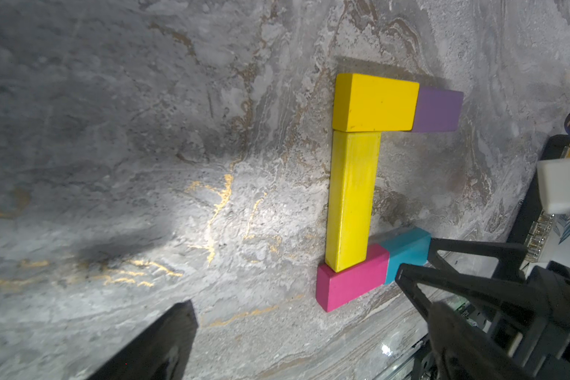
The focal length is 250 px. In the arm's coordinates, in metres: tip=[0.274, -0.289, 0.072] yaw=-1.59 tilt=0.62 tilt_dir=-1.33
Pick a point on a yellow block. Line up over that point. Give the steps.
Yellow block: at (374, 103)
Going straight down, the gripper lands at: (251, 243)
Gap right in the image ~ 0.075 m
Gap up in the image ~ 0.070 m
Image right, in the arm's axes = (cos(yaw), sin(yaw)) = (cos(-1.59), sin(-1.59)) = (-0.019, -1.000)
Image up, in the arm's axes = (-sin(yaw), cos(yaw)) = (1.000, -0.019)
Move = gap right * image right + gap up * image up = 0.075 * (-0.019, -1.000) + 0.070 * (1.000, -0.019) = (0.069, -0.076) m
New position = tip + move = (0.274, -0.289) + (0.069, -0.076) = (0.343, -0.365) m
Distance to move = sqrt(0.069**2 + (-0.076)**2) = 0.103 m
Lined up to begin with (within 0.02 m)? 0.103 >= 0.02, so no
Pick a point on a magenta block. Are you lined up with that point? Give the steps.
Magenta block: at (342, 286)
Going straight down, the gripper lands at: (251, 243)
Gap right in the image ~ 0.057 m
Gap up in the image ~ -0.046 m
Image right, in the arm's axes = (cos(yaw), sin(yaw)) = (cos(-1.59), sin(-1.59)) = (-0.019, -1.000)
Image up, in the arm's axes = (-sin(yaw), cos(yaw)) = (1.000, -0.019)
Move = gap right * image right + gap up * image up = 0.057 * (-0.019, -1.000) + (-0.046) * (1.000, -0.019) = (-0.047, -0.056) m
New position = tip + move = (0.274, -0.289) + (-0.047, -0.056) = (0.227, -0.345) m
Distance to move = sqrt((-0.047)**2 + (-0.056)**2) = 0.073 m
Lined up (within 0.02 m)? 0.073 >= 0.02, so no
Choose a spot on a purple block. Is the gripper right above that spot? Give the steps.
Purple block: at (439, 106)
Going straight down, the gripper lands at: (251, 243)
Gap right in the image ~ 0.143 m
Gap up in the image ~ 0.067 m
Image right, in the arm's axes = (cos(yaw), sin(yaw)) = (cos(-1.59), sin(-1.59)) = (-0.019, -1.000)
Image up, in the arm's axes = (-sin(yaw), cos(yaw)) = (1.000, -0.019)
Move = gap right * image right + gap up * image up = 0.143 * (-0.019, -1.000) + 0.067 * (1.000, -0.019) = (0.064, -0.144) m
New position = tip + move = (0.274, -0.289) + (0.064, -0.144) = (0.338, -0.433) m
Distance to move = sqrt(0.064**2 + (-0.144)**2) = 0.158 m
Lined up (within 0.02 m)? 0.158 >= 0.02, so no
